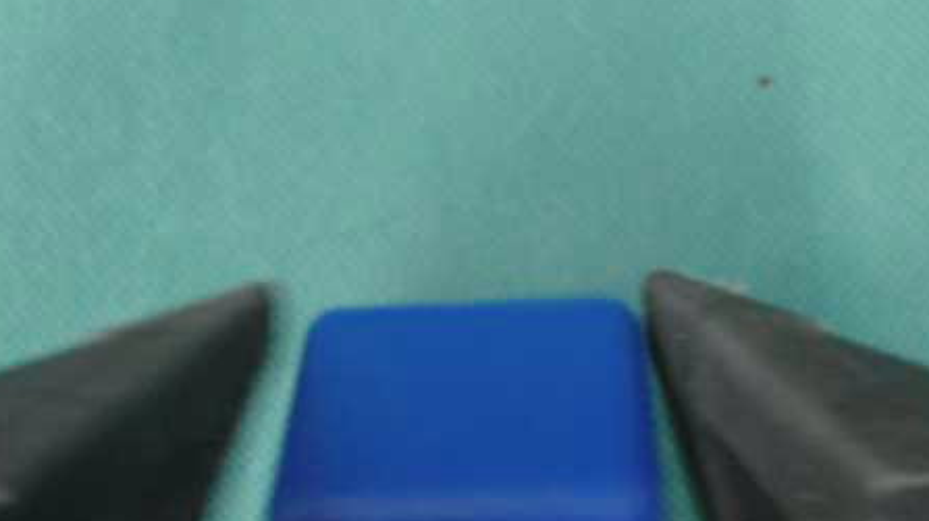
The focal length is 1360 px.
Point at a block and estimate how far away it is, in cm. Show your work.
Location: (470, 418)
Edge pixels: (272, 505), (661, 498)
Apparent size = sqrt((661 - 272)^2 + (505 - 498)^2) = 389 px
Real size: about 3.6 cm
Distance from the camera = focal length * real size / apparent size = 1360 * 3.6 / 389 = 12.6 cm
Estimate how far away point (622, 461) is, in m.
0.128
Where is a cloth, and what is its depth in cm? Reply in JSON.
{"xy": [474, 5], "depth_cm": 20.0}
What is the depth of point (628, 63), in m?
0.195
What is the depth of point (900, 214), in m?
0.187
